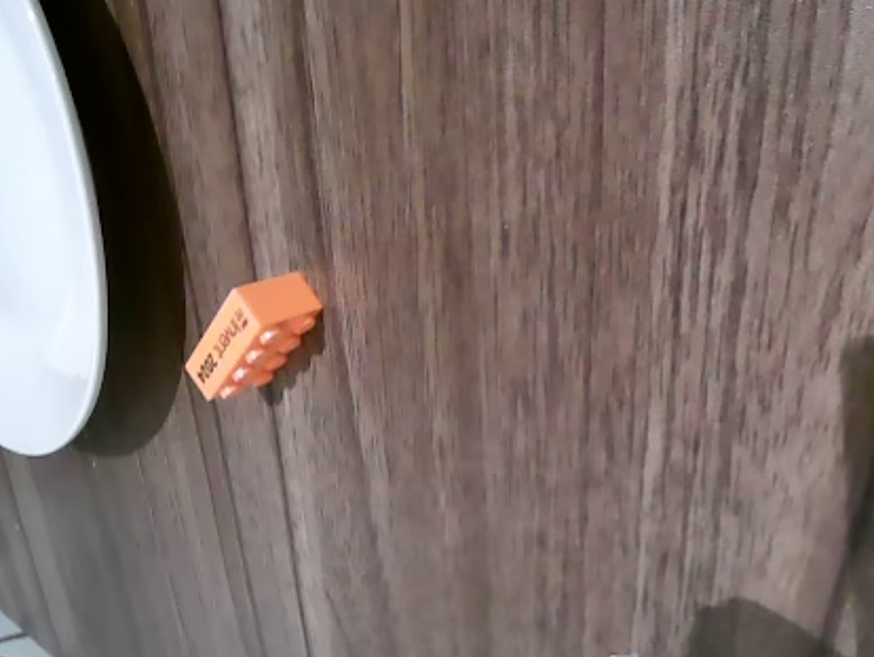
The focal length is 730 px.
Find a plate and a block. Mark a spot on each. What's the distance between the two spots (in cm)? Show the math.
Plate: pixel (1, 267), depth ≈ 25.2 cm
Block: pixel (262, 320), depth ≈ 15.9 cm
Offset in the image plane ≈ 12.5 cm
Depth offset = 25.2 − 15.9 = 9.3 cm
Straight-line distance = √(offset in the image plane² + depth offset²) = √(12.5² + 9.3²) = 15.6 cm
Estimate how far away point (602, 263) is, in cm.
12.5
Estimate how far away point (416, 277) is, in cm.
15.2
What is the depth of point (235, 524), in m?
0.235
